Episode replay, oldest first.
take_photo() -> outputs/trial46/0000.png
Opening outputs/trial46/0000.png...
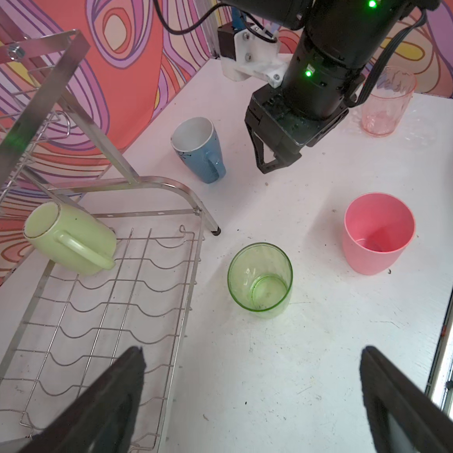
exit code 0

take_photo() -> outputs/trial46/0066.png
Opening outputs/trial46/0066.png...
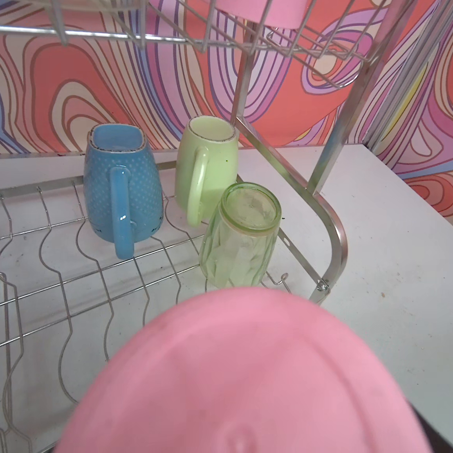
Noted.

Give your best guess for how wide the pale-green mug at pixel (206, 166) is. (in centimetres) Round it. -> ~7 cm
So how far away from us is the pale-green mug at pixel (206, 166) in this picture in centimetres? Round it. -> ~29 cm
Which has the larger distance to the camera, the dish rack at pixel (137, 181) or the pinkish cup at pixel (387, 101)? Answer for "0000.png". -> The pinkish cup
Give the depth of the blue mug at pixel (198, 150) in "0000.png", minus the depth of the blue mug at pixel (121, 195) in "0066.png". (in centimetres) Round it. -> 21 cm
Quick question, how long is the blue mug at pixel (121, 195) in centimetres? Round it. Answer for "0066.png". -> ~13 cm
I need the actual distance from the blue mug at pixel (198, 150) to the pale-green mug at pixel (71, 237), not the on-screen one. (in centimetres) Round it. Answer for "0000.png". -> ~22 cm
